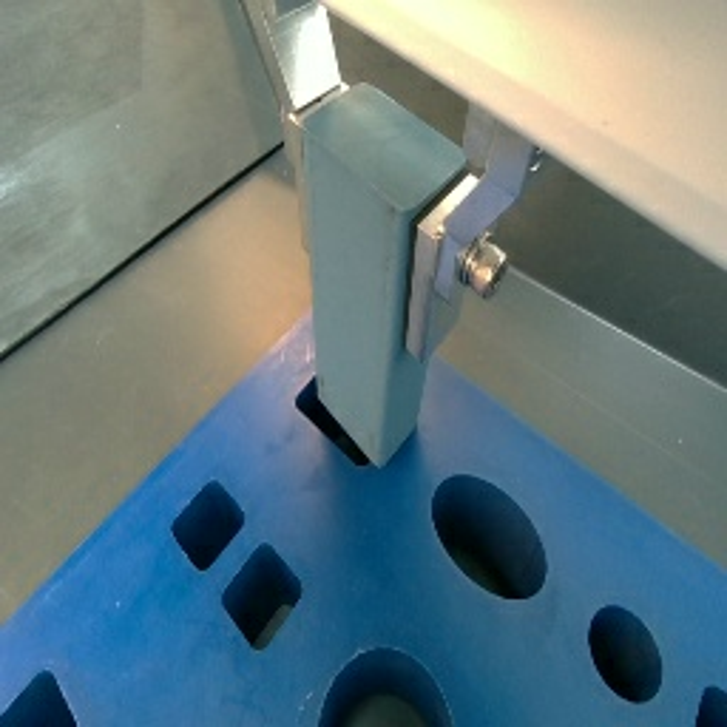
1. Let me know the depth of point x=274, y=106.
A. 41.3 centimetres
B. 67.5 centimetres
A
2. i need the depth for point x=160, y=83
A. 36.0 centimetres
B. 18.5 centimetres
A
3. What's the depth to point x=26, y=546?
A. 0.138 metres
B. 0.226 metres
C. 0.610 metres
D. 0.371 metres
B
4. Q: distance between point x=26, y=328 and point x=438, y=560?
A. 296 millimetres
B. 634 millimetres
A
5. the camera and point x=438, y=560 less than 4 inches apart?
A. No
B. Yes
A
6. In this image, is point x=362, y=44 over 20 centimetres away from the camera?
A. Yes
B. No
A
